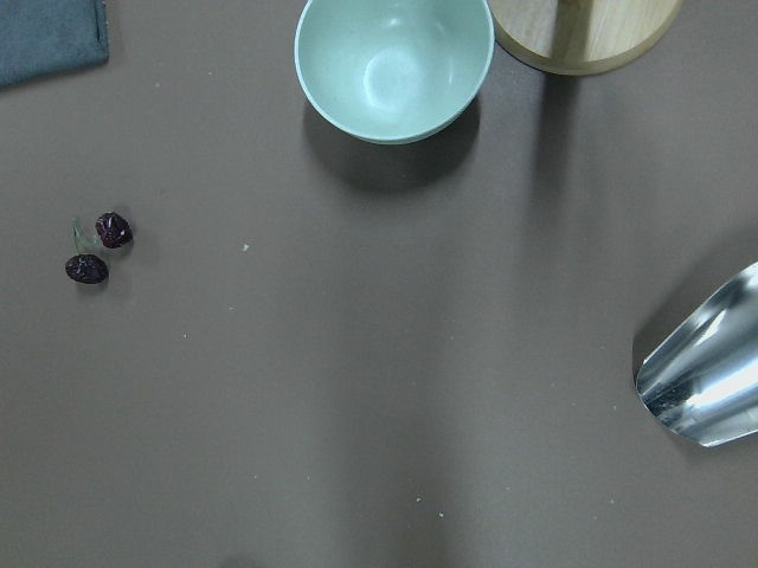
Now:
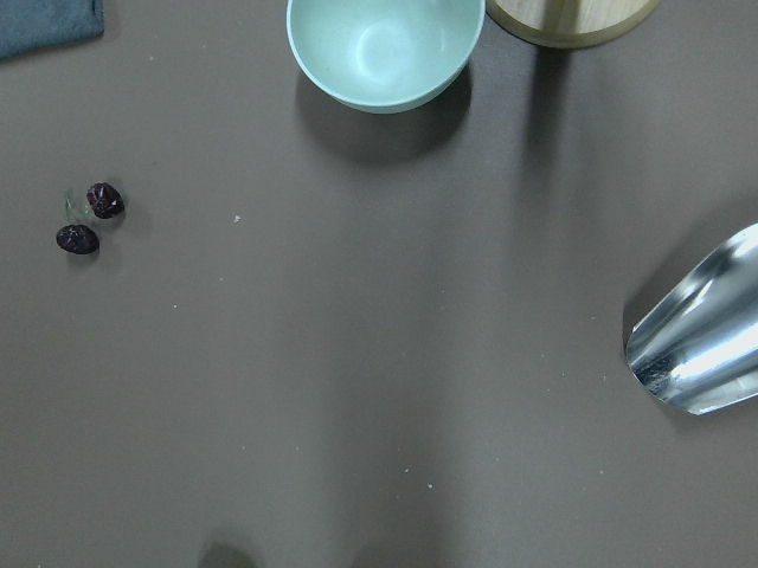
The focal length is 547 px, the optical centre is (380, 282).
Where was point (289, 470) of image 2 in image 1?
[301, 499]
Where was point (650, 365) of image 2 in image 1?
[660, 395]
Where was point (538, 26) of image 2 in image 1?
[546, 54]
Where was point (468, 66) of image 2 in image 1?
[477, 97]
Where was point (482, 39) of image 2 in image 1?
[491, 68]
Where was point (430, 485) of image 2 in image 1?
[441, 514]
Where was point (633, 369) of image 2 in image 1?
[643, 399]
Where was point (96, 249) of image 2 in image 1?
[105, 278]
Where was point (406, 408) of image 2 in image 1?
[417, 438]
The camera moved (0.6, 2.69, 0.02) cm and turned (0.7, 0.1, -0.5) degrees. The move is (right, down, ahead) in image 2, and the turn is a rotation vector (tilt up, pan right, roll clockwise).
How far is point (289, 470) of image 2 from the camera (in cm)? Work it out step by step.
Match in image 1: (301, 499)
Lens distortion: small
With the camera's turn undone = (301, 499) rotated by (-0.7, -0.1, 0.5) degrees = (298, 506)
Shift in y = 506 - 470 = 36 px
Pixels from centre = 506 - 282 = 224 px
Depth = (focal length * move down - pixels from centre * move ahead) / shift = (547 * 2.69 - 224 * 0.02) / 36 = (1471.43 - 4.48) / 36 = 1466.95 / 36 = 40.7 cm
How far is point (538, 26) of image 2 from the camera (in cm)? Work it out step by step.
Match in image 1: (546, 54)
Lens distortion: small
With the camera's turn undone = (546, 54) rotated by (-0.7, -0.1, 0.5) degrees = (546, 63)
Shift in y = 63 - 26 = 37 px
Pixels from centre = 63 - 282 = -219 px
Depth = (focal length * move down - pixels from centre * move ahead) / shift = (547 * 2.69 - (-219) * 0.02) / 37 = (1471.43 - (-4.38)) / 37 = 1475.81 / 37 = 39.9 cm
